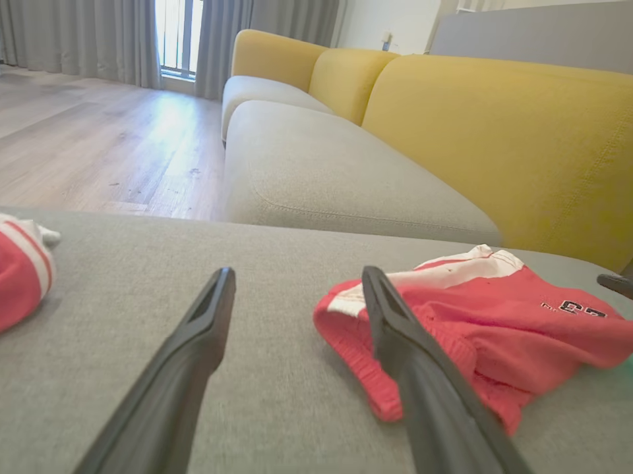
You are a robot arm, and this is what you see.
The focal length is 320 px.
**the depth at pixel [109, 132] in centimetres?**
171.0

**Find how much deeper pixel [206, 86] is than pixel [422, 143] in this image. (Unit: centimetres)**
216.2

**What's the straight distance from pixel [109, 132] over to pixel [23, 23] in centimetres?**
215.0

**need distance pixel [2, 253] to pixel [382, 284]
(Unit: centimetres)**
21.6

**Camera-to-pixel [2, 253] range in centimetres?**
17.1

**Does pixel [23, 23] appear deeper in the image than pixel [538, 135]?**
Yes

